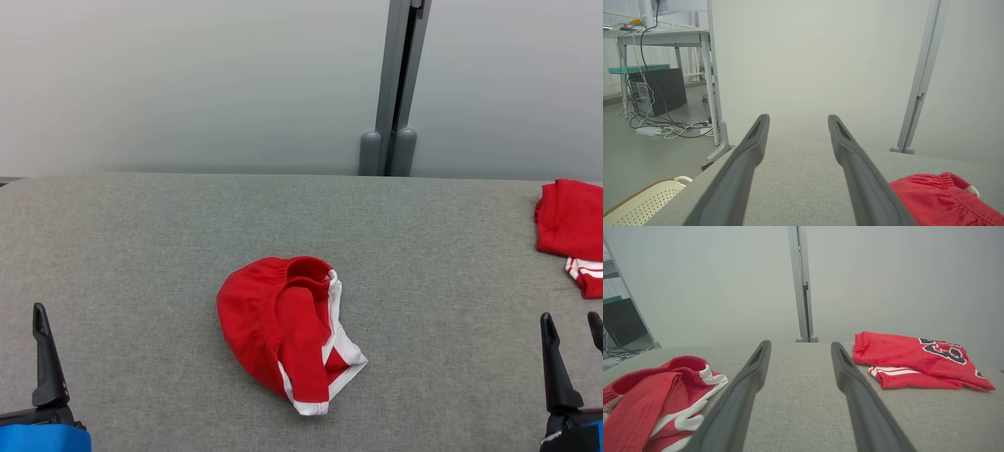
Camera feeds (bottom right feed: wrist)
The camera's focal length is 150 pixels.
Prompt: camera distance: the garment near 656,401 less than the jersey near 915,360? (Y/N)
Response: Y

Prompt: Depth to point 783,340, please. Answer in a sentence.
Response: It's about 30.3 inches away.

Prompt: What is the distance between the camera and point 820,294? Tell me briefly.
Response: 25.7 inches from the camera.

Prompt: Calculate the distance from the jersey near 915,360 to the garment near 656,401. Tell me briefly.
Response: Estimated: 16.7 inches.

